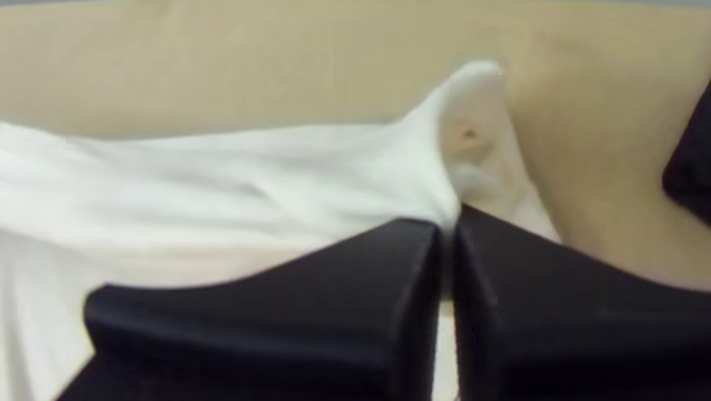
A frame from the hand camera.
Guess how far point <585, 220> is from the lens.
Answer: Point <585, 220> sits about 23.9 centimeters away.
Which is the closer of the two, point <561, 153> or point <305, 101>?
Answer: Point <561, 153>, by the look of it.
What's the range from the camera to point <558, 186>?
Answer: Depth: 24.8 centimeters.
i need the depth for point <581, 226>
Answer: It's roughly 23.8 centimeters from the lens.
How far off is point <305, 101> from point <558, 186>?
Answer: About 15.0 centimeters.
What distance is point <680, 62> from the camera at?
Answer: Its depth is about 25.7 centimeters.
